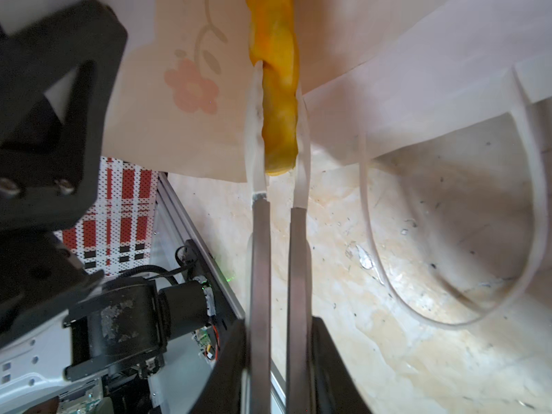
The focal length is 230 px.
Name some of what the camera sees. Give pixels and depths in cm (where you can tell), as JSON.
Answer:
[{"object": "paper bag", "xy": [188, 118]}, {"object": "white cord handle", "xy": [540, 215]}, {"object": "table", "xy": [345, 317], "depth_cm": 17.8}]

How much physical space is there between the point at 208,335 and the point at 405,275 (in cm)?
29.1

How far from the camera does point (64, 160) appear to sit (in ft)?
0.32

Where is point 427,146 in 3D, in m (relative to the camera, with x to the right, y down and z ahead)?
(0.085, -0.032, 0.131)

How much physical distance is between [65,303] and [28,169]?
0.05 metres

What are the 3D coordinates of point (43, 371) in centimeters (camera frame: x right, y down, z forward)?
(-22.8, 15.1, 22.8)

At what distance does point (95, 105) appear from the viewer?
0.289 feet

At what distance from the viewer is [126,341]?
23.5 centimetres

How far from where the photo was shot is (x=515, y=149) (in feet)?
0.34

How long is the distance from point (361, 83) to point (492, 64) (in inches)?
2.62

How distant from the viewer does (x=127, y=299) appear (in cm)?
24.8

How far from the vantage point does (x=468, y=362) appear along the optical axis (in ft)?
0.40

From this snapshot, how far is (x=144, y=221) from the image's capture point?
564 mm

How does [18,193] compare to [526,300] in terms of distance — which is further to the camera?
[526,300]

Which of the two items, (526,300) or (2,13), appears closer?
(2,13)

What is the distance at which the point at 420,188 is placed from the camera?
13.5 centimetres

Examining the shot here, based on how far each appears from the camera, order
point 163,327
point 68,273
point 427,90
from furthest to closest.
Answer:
point 163,327, point 427,90, point 68,273

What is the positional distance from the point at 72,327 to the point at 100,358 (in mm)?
47
